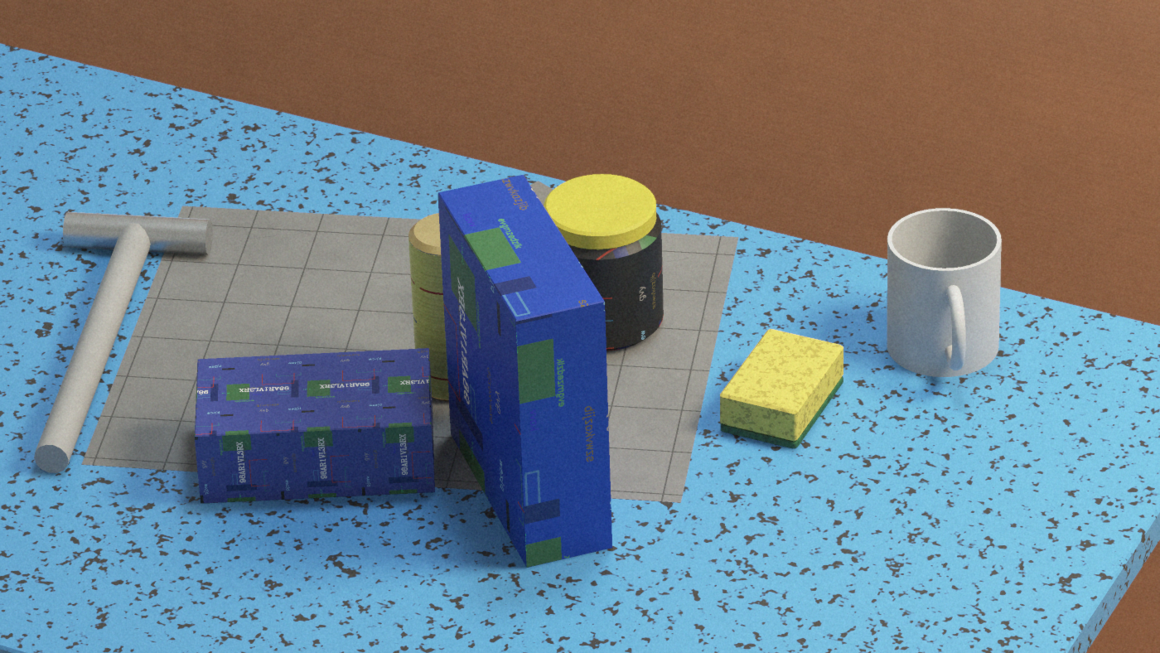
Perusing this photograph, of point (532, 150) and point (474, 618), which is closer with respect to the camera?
point (474, 618)

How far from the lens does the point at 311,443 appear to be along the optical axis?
342.2cm

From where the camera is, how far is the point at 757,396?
347.9 centimetres

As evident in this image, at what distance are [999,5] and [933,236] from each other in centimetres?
34.7

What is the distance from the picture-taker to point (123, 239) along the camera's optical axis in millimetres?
3686

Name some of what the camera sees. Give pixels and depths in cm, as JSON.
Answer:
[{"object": "sponge", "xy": [781, 389], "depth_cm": 348.6}, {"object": "mug", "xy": [943, 292], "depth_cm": 350.8}]

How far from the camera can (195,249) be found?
3700 millimetres

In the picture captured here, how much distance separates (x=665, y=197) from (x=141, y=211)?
540mm

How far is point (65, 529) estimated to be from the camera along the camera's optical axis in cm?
342.9

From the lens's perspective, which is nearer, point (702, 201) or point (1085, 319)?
point (1085, 319)

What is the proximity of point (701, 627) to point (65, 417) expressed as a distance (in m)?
0.50

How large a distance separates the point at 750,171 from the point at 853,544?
2.396 ft

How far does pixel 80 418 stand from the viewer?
3.51 meters

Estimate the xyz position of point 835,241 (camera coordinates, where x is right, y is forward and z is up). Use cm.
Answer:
(21.2, 405.8, 7.0)

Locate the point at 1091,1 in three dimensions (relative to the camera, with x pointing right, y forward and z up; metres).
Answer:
(0.398, 3.816, 0.253)

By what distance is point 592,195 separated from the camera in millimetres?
3570

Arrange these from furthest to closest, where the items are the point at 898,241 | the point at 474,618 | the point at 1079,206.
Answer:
1. the point at 1079,206
2. the point at 898,241
3. the point at 474,618

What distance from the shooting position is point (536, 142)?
163.33 inches
